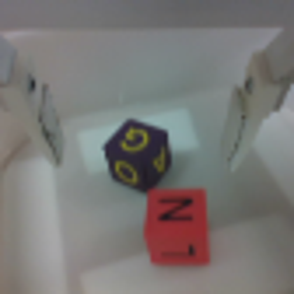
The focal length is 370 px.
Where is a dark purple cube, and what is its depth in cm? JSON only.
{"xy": [138, 152], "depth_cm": 23.2}
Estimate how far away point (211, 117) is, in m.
0.298
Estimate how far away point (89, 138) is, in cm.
29.5
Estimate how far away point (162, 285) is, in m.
0.208
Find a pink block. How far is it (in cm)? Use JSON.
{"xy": [176, 222], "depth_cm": 19.4}
